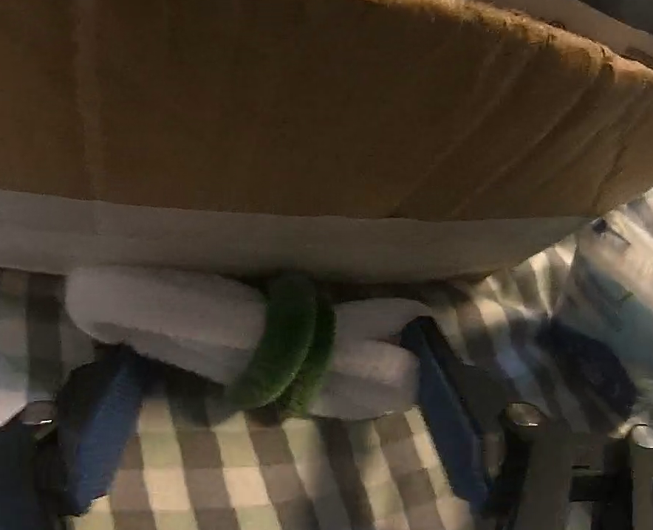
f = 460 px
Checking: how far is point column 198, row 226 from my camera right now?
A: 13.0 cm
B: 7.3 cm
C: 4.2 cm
B: 7.3 cm
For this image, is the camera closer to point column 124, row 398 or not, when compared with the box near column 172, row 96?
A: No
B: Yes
A: No
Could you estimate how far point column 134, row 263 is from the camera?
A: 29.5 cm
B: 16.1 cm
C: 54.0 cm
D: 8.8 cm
D: 8.8 cm
